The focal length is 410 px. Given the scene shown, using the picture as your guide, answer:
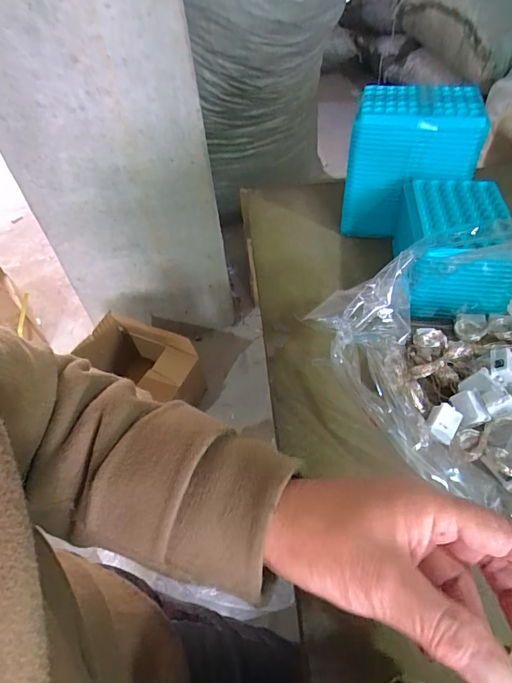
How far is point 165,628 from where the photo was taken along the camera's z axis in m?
0.356

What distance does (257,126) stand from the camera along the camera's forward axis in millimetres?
1266

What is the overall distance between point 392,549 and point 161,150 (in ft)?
2.964

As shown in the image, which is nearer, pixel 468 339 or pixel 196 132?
pixel 468 339

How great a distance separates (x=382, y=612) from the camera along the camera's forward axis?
0.174m

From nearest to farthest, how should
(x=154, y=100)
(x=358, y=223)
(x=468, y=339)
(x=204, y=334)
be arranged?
(x=468, y=339) < (x=358, y=223) < (x=154, y=100) < (x=204, y=334)

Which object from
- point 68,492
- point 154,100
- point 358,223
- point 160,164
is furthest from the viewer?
point 160,164

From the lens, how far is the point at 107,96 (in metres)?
0.782

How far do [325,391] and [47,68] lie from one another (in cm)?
79.0

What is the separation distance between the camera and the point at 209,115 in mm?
1207

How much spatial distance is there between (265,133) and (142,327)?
755mm

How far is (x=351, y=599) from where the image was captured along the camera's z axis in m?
0.180

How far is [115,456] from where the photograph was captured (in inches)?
9.14

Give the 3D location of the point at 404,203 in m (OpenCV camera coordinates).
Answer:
(0.163, -0.151, 0.446)

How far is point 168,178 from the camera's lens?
93.8 centimetres

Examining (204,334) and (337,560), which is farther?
(204,334)

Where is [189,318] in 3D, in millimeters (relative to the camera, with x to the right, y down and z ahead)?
(-211, -72, 1287)

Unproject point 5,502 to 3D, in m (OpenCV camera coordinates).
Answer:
(-0.092, 0.059, 0.149)

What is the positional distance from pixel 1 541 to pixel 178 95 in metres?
0.856

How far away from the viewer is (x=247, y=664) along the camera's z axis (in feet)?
1.246

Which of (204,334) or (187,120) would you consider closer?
(187,120)

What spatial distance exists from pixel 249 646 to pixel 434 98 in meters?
0.575

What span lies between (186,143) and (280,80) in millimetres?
435
